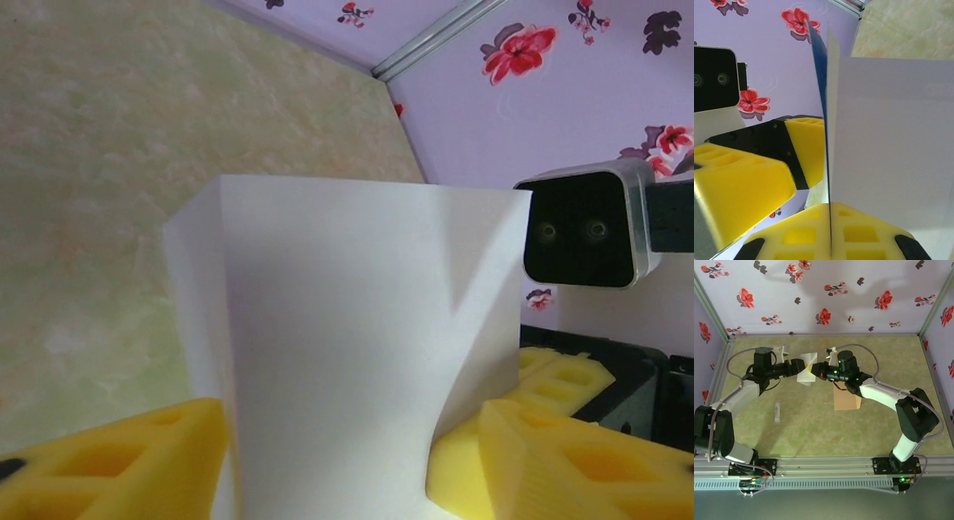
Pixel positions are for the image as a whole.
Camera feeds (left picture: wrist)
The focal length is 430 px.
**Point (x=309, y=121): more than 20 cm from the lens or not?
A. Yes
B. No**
A.

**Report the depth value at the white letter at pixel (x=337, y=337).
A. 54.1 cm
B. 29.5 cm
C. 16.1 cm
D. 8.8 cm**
D.

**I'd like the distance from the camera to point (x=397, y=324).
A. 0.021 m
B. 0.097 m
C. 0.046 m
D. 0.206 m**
B.

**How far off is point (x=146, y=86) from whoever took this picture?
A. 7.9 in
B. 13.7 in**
B.

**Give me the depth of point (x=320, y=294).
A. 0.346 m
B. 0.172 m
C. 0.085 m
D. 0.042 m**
C.

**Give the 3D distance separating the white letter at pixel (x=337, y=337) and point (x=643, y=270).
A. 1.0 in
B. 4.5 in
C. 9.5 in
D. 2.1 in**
B.

